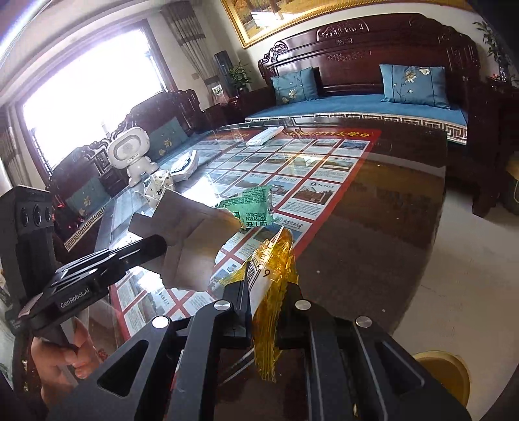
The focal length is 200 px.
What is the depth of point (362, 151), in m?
0.389
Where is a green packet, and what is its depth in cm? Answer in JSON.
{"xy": [251, 205], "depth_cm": 29.6}
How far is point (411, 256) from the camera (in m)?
0.176
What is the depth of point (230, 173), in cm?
52.6
